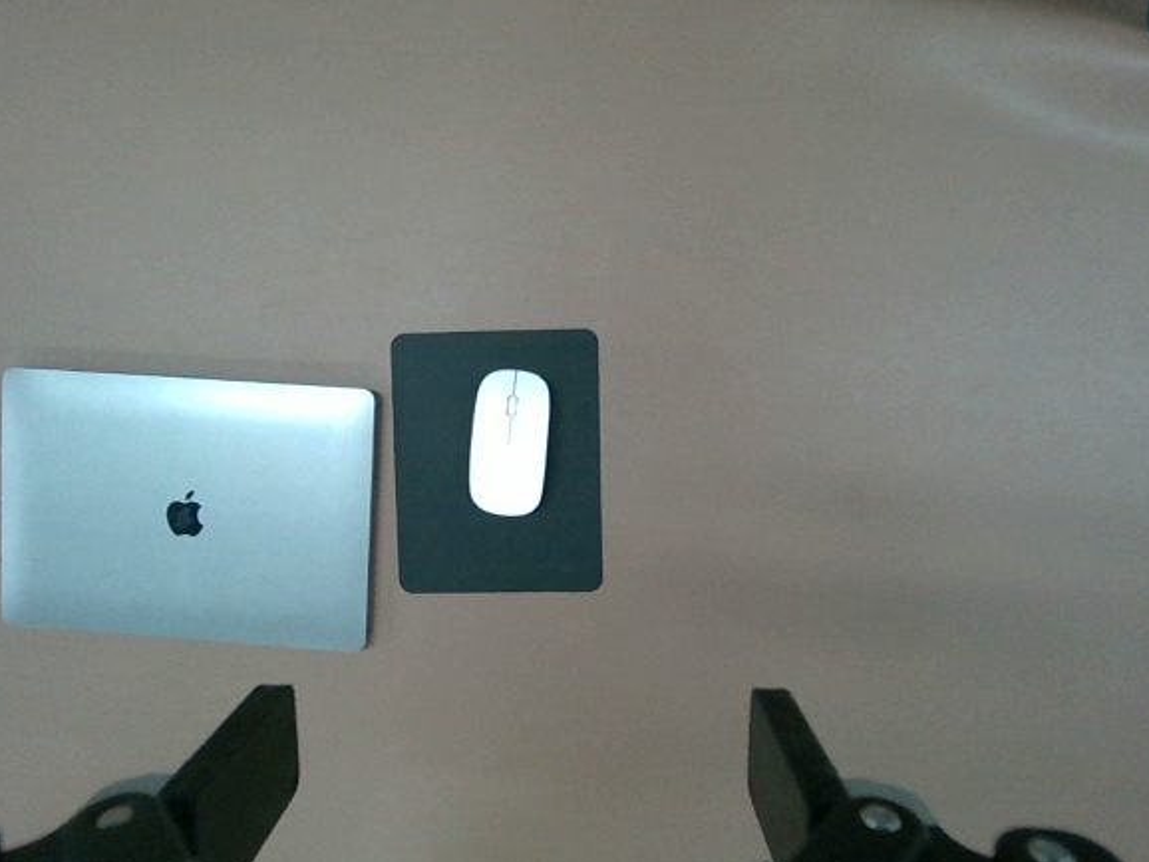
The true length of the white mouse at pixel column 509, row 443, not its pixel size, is 11.3 centimetres.
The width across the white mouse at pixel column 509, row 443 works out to 5.8 centimetres.
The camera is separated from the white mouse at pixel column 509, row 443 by 59.5 centimetres.
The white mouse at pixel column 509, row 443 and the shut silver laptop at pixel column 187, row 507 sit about 26.6 centimetres from each other.
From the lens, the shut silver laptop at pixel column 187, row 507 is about 61.5 centimetres away.
